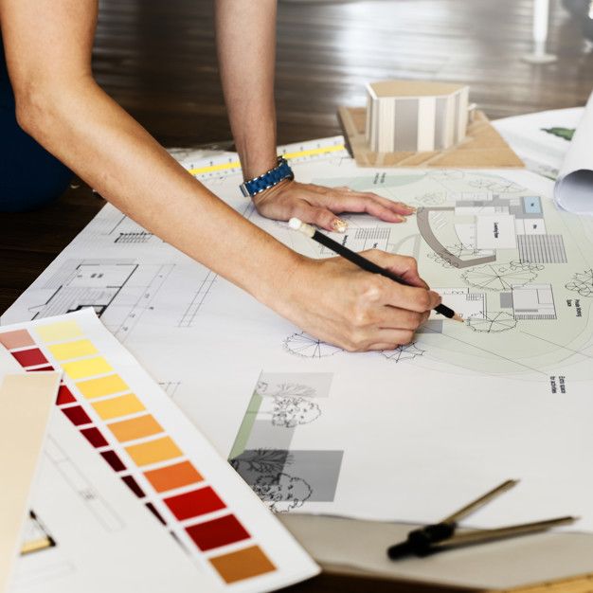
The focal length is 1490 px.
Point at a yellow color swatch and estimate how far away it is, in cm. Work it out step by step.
Pixel: (153, 451)
Endpoints: (128, 454), (178, 447)
Span in the image = √((178 - 128)² + (454 - 447)²) = 50 px
True span ≈ 3.9 cm
Distance = focal length · true span / span in the image = 1490 · 3.9 / 50 = 116.2 cm
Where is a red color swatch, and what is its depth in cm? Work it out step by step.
Pixel: (217, 532)
Endpoints: (189, 536), (244, 529)
Span in the image = √((244 - 189)² + (536 - 529)²) = 55 px
True span ≈ 4.0 cm
Distance = focal length · true span / span in the image = 1490 · 4.0 / 55 = 108.4 cm
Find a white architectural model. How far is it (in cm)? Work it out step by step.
Pixel: (415, 116)
Endpoints: (367, 118), (467, 113)
Span in the image = √((467 - 367)² + (118 - 113)²) = 100 px
True span ≈ 11.6 cm
Distance = focal length · true span / span in the image = 1490 · 11.6 / 100 = 172.8 cm
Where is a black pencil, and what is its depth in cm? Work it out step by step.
Pixel: (361, 261)
Endpoints: (291, 220), (461, 320)
Span in the image = √((461 - 291)² + (320 - 220)²) = 197 px
True span ≈ 16.8 cm
Distance = focal length · true span / span in the image = 1490 · 16.8 / 197 = 127.1 cm
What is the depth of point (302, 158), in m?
1.736
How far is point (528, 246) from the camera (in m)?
1.456
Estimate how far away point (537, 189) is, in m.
1.594
